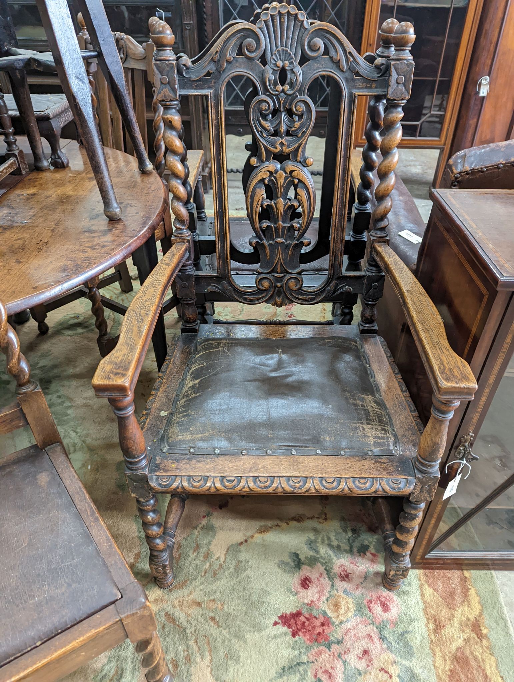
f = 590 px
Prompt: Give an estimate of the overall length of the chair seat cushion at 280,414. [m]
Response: Approximately 0.562m.

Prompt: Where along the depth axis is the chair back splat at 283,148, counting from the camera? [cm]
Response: Approximately 128.5cm.

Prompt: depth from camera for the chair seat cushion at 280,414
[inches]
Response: Approximately 48.4in.

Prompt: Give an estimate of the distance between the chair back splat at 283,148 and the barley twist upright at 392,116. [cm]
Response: Approximately 23.7cm.

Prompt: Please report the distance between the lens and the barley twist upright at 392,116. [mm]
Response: Approximately 1247mm.

